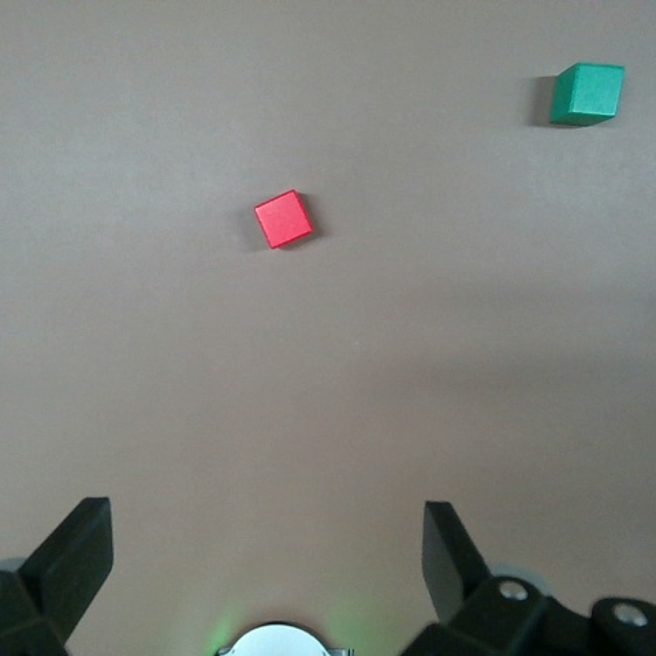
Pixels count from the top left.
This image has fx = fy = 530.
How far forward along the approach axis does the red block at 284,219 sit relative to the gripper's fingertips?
approximately 41.7 centimeters
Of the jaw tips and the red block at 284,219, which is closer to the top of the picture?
the red block at 284,219
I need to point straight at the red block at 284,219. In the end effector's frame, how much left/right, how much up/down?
0.8 centimeters left, 14.9 centimeters up
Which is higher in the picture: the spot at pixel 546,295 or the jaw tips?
the spot at pixel 546,295
